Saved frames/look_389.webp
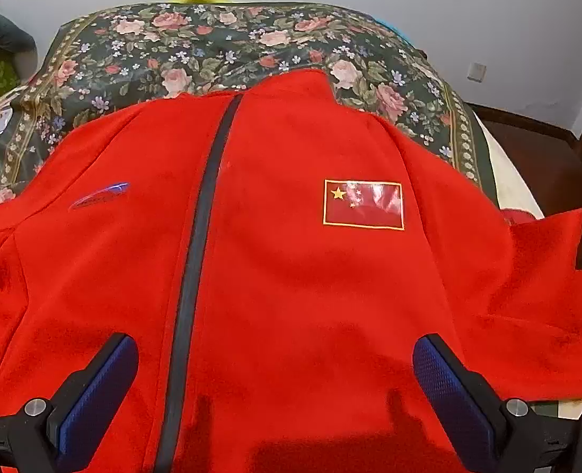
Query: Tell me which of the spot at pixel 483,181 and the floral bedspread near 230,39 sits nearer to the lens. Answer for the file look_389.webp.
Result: spot at pixel 483,181
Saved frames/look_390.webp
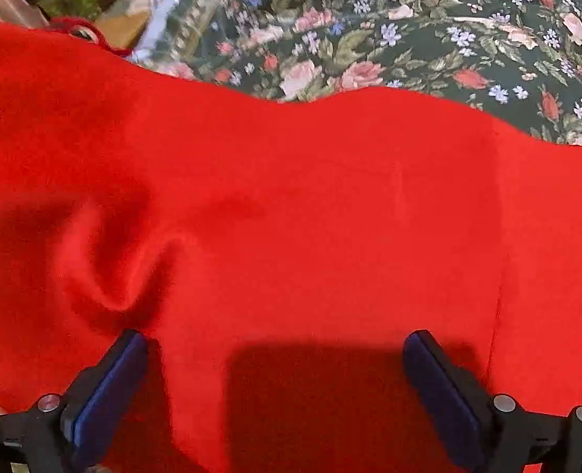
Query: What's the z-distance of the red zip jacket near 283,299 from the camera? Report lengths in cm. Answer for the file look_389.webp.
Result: 19.2
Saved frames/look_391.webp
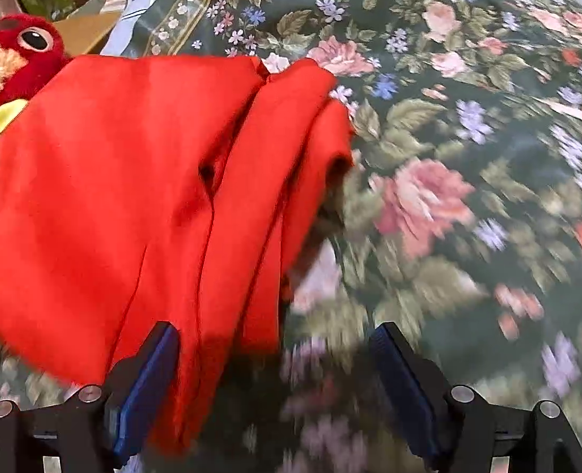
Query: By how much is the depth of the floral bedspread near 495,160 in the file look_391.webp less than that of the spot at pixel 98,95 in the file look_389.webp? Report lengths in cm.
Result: 26.9
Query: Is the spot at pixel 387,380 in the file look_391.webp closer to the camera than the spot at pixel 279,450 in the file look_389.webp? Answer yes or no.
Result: Yes.
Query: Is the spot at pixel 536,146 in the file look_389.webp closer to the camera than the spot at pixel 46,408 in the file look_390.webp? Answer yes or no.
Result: No.
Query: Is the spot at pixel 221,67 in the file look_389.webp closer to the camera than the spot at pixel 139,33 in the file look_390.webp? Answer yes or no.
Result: Yes.
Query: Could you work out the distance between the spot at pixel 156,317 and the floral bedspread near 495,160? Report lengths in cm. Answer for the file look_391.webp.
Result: 15.0
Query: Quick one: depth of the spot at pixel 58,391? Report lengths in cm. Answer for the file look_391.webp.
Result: 11.0
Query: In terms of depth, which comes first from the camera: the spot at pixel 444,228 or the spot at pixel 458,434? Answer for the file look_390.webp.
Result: spot at pixel 458,434
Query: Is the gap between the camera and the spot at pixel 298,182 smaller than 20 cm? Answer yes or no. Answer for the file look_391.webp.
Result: Yes.
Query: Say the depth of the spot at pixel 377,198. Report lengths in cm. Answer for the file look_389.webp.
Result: 23.1
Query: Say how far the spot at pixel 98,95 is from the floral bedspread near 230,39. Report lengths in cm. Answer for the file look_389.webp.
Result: 23.3
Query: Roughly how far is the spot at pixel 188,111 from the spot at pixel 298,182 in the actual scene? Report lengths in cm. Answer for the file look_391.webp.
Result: 7.6
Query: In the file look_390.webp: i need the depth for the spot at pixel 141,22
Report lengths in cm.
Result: 54.4
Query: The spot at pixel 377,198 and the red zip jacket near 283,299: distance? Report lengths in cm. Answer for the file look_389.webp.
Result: 10.2
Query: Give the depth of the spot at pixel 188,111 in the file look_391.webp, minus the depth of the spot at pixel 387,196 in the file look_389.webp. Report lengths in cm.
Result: -7.5
